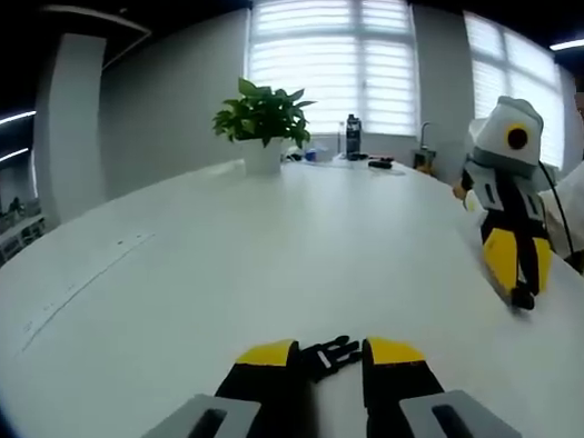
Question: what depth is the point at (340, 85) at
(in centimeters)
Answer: 202.9 centimeters

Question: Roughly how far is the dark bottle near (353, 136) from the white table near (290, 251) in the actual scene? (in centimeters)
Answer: 106.4 centimeters

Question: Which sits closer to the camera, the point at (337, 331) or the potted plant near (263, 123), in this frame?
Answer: The point at (337, 331)

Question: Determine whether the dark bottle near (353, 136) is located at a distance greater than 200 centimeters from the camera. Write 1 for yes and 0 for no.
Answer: 0

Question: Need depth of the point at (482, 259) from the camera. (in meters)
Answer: 0.182 meters

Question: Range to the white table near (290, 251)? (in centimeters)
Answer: 23.8 centimeters

